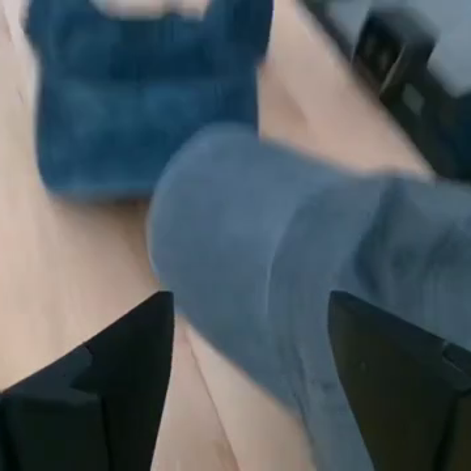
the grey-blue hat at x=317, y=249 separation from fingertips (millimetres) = 108
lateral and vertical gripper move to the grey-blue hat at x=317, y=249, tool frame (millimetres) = right 40 and down 20
